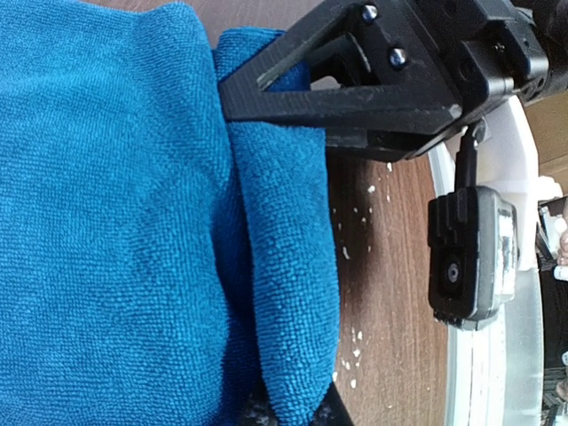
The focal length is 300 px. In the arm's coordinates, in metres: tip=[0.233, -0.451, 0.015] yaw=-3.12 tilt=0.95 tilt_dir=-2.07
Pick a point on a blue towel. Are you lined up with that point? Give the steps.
Blue towel: pixel (169, 275)
Where the gripper would land if it went straight down: (283, 374)
Error right in the picture ≈ -0.045 m
Error up in the picture ≈ 0.030 m
Picture right, in the arm's axes = (cos(yaw), sin(yaw)) = (cos(-3.12), sin(-3.12)) = (-1.000, -0.022)
Picture up, in the arm's axes = (-sin(yaw), cos(yaw)) = (0.022, -1.000)
Move = error right * picture right + error up * picture up = -0.045 * (-1.000, -0.022) + 0.030 * (0.022, -1.000) = (0.046, -0.029) m
Goal = tip + move = (0.233, -0.451) + (0.046, -0.029) = (0.279, -0.480) m
Length of the move = sqrt(0.046^2 + (-0.029)^2) = 0.054 m
Lined up (within 0.02 m)? 0.054 >= 0.02, so no
